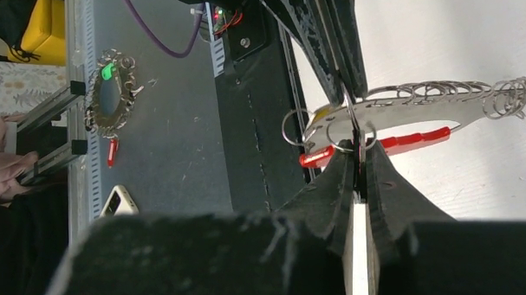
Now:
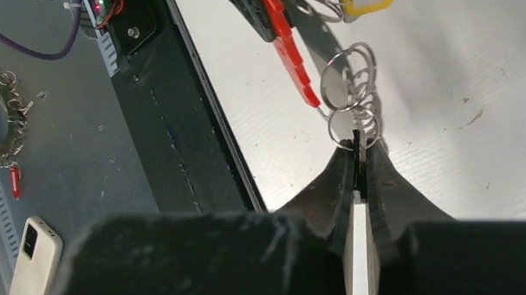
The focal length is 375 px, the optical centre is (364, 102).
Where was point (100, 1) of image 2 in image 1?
[219, 11]
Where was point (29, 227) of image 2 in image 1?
[114, 193]
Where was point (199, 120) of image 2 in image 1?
[286, 128]
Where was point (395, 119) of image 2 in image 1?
[472, 162]
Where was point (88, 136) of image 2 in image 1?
[183, 124]
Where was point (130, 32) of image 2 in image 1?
[242, 42]
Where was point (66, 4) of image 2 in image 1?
[192, 10]
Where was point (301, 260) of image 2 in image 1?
on the gripper
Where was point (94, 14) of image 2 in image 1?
[213, 21]
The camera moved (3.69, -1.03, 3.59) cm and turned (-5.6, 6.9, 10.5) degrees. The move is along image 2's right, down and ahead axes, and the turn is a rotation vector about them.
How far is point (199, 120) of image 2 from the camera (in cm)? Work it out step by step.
Match in image 1: (286, 128)
Lens distortion: small
Corrected for the turn = (286, 128) rotated by (5.6, -6.9, -10.5) degrees = (241, 110)
Shift in x = 241 - 199 = 42 px
Pixels from centre = 241 - 364 = -123 px
Depth = (focal length * move right - pixels from centre * move ahead) / shift = (375 * 3.69 - (-123) * 3.59) / 42 = (1383.75 - (-441.57)) / 42 = 1825.32 / 42 = 43.5 cm
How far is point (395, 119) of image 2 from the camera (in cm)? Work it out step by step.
Match in image 1: (472, 162)
Lens distortion: small
Corrected for the turn = (472, 162) rotated by (5.6, -6.9, -10.5) degrees = (429, 108)
Shift in x = 429 - 395 = 34 px
Pixels from centre = 429 - 364 = 65 px
Depth = (focal length * move right - pixels from centre * move ahead) / shift = (375 * 3.69 - 65 * 3.59) / 34 = (1383.75 - 233.35) / 34 = 1150.4 / 34 = 33.8 cm
